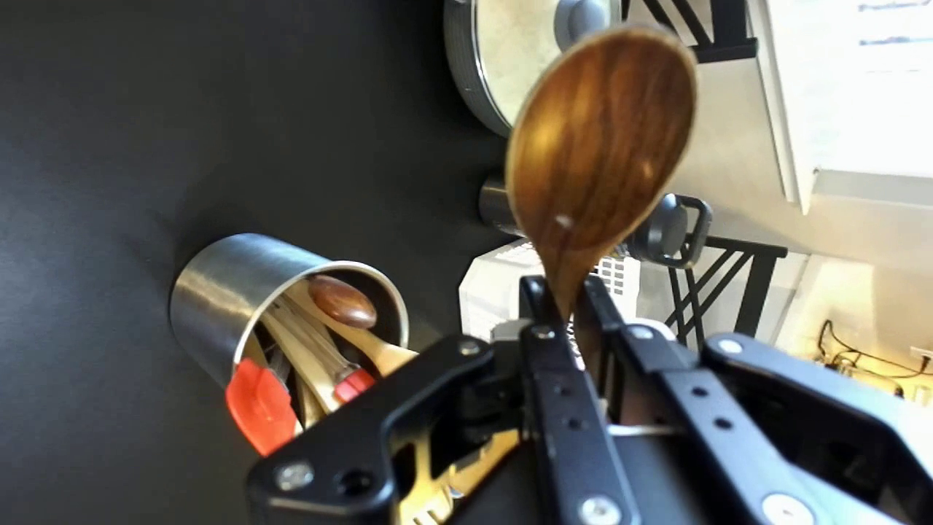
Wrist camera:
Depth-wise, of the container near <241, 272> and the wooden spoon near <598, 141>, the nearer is the wooden spoon.
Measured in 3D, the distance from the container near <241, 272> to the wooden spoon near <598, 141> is 13 inches.
